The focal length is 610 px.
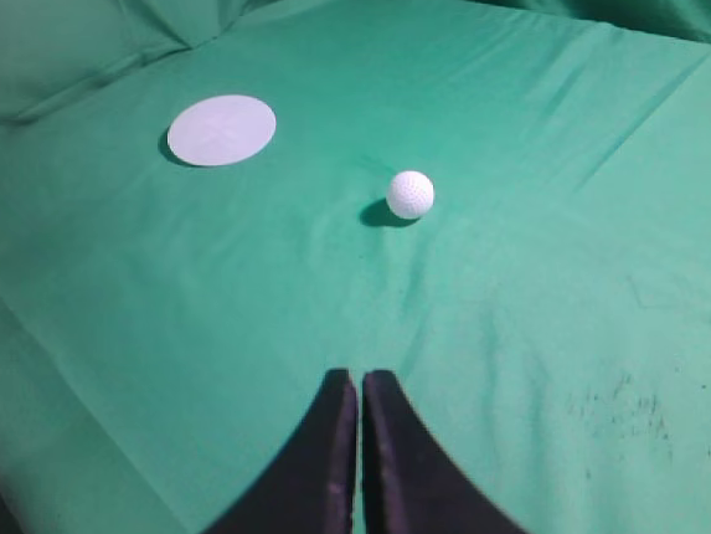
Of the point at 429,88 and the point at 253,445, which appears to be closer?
the point at 253,445

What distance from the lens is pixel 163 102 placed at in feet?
2.54

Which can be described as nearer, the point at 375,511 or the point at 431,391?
the point at 375,511

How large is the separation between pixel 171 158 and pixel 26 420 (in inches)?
12.82

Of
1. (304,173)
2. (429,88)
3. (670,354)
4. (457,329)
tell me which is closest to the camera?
(670,354)

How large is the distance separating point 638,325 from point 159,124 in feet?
1.89

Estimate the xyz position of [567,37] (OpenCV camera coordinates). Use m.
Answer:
(0.249, -0.269, 0.705)

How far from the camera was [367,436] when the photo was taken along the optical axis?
93 millimetres

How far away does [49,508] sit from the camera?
1.282ft

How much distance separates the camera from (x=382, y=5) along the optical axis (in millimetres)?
885

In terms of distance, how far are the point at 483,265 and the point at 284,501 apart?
415 millimetres

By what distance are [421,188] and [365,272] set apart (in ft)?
0.28

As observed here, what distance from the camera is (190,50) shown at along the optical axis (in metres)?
0.88

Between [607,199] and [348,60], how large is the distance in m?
0.41

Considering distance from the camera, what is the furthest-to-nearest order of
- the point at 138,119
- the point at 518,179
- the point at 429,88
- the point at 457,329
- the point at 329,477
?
the point at 138,119
the point at 429,88
the point at 518,179
the point at 457,329
the point at 329,477

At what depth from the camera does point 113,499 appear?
1.273ft

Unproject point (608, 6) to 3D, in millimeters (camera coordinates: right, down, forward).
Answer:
(306, -315, 725)

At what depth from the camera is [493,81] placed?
0.67 m

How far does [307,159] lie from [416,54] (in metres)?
0.24

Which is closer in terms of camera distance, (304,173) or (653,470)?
(653,470)

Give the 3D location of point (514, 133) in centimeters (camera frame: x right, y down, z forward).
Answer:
(15.6, -13.1, 59.1)

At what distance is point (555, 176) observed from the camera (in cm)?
53.2

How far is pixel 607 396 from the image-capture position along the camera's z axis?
37.7cm
